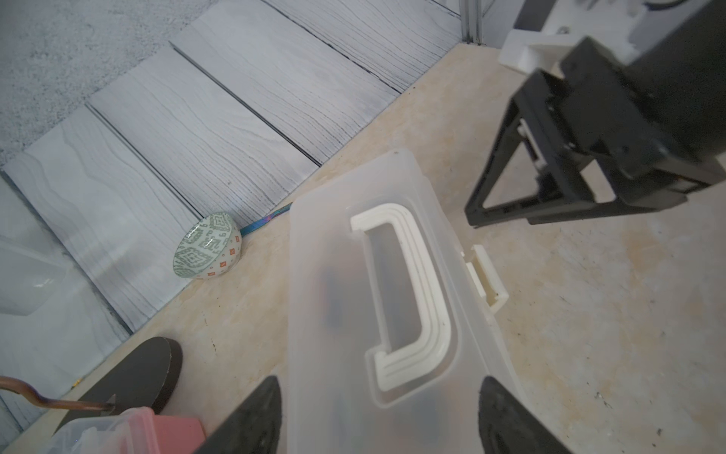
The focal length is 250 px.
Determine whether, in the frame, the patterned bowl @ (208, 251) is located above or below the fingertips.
above
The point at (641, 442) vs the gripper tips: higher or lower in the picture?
lower
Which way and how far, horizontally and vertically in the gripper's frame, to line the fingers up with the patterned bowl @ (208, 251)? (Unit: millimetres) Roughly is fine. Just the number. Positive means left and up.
(259, -112)
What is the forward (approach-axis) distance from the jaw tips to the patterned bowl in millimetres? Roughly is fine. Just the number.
290
